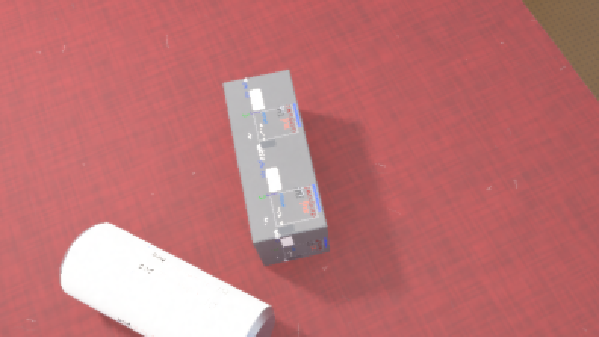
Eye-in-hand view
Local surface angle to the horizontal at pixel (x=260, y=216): 0°
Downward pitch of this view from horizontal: 64°
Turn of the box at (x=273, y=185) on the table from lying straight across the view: 78°
